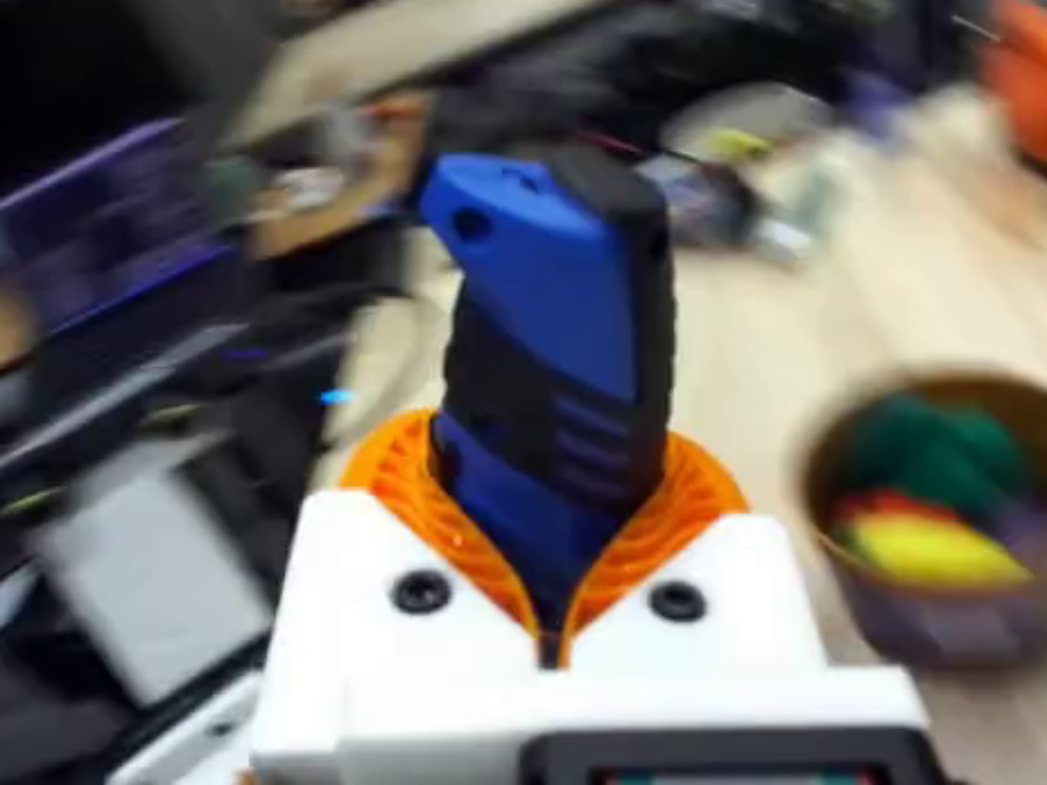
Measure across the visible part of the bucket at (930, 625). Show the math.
True size ≈ 14.8 cm
Opposite edges: (948, 372), (948, 666)
Size in the image = 666 - 372 = 294 px
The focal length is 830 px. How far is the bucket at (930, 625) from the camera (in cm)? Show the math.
Distance from the camera = focal length × true size / size in the image = 830 × 14.8 / 294 = 41.8 cm
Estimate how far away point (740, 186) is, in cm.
76.3
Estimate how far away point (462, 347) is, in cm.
16.1
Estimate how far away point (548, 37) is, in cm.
206.6
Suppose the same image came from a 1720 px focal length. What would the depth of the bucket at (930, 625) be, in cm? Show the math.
Distance from the camera = focal length × true size / size in the image = 1720 × 14.8 / 294 = 86.6 cm
